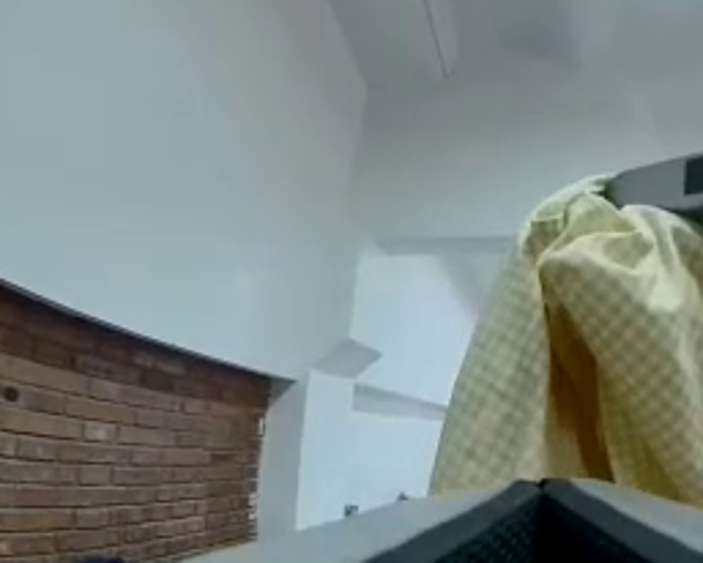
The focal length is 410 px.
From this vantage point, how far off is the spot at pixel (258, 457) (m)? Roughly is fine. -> 1.8 m
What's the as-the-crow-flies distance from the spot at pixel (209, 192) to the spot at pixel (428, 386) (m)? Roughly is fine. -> 2.6 m
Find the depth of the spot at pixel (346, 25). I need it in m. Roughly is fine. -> 2.0 m
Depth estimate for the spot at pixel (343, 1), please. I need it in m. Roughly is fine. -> 1.9 m
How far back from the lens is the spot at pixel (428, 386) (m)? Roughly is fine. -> 3.4 m
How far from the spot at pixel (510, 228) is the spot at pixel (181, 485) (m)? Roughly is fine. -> 1.7 m
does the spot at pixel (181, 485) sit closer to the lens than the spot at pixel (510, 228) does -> yes
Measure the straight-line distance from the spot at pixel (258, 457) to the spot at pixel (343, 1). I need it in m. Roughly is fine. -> 2.1 m
